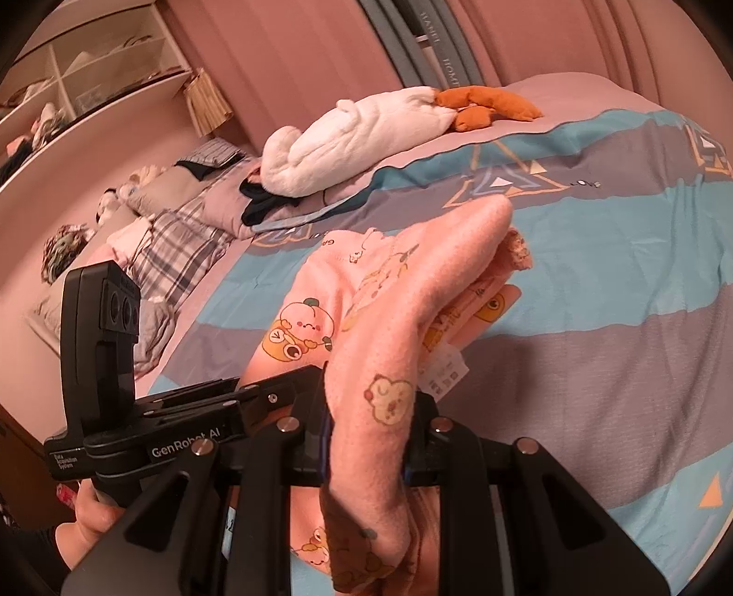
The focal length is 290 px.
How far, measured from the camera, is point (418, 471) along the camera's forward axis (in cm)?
6.7

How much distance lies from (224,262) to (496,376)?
0.936 metres

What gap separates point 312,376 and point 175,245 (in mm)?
1002

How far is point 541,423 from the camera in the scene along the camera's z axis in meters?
0.177

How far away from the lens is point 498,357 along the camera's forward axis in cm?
24.0

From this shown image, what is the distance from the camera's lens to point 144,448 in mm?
75

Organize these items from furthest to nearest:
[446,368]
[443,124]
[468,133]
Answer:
[443,124], [468,133], [446,368]

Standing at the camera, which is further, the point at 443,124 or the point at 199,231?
the point at 199,231

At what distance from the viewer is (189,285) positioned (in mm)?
860

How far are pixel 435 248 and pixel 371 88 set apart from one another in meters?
1.402

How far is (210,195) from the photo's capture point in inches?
38.49

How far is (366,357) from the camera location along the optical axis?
8.2 cm

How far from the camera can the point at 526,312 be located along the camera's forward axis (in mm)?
259

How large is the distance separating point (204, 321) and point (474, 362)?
61.3 centimetres

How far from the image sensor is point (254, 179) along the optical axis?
0.763m

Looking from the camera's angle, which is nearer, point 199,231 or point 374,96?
point 374,96

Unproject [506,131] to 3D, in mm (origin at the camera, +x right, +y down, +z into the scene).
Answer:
(277, -330, 444)

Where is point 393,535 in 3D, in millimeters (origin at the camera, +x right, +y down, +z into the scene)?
(9, 78, 69)

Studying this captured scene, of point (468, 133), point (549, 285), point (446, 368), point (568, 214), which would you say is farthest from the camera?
point (468, 133)

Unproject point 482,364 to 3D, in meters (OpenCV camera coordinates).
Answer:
(0.107, 0.061, 0.244)

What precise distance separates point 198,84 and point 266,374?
1.874 metres

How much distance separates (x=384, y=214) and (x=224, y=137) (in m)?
1.602

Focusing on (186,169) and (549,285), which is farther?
(186,169)
